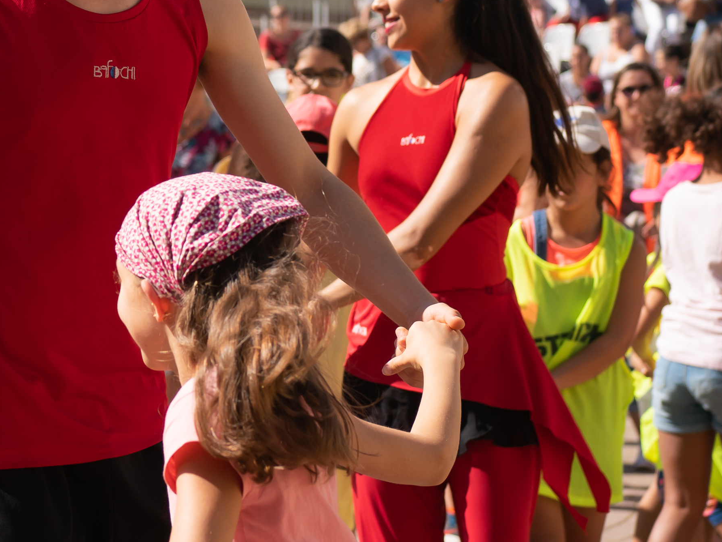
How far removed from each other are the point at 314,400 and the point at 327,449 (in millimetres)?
77

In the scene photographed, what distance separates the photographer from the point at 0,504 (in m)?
3.21

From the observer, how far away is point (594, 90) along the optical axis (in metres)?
15.4

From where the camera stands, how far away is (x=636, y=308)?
6.28 metres

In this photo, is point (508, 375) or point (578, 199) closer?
point (508, 375)

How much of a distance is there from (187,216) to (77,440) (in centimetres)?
44

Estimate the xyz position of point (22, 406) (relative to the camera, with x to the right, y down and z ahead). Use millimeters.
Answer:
(-533, 213, 3211)

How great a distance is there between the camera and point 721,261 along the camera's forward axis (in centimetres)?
661

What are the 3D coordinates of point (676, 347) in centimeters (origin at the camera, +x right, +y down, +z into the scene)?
(98, 23, 652)

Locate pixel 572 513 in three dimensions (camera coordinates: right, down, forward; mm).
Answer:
(544, 625, 5415)

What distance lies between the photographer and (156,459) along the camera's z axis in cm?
337

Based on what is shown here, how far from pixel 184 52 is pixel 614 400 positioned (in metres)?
3.59

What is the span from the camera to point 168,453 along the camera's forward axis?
306 cm

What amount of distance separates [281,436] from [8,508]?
50 centimetres

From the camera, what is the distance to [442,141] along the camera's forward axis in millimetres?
4851

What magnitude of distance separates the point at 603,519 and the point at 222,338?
3189 mm

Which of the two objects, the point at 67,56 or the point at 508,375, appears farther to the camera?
the point at 508,375

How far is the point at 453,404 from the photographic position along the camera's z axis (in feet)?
10.8

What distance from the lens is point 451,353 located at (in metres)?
3.29

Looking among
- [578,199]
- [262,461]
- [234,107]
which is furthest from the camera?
[578,199]

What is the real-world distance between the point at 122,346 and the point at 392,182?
1.76 m

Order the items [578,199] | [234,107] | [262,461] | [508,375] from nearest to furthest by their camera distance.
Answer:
[262,461], [234,107], [508,375], [578,199]
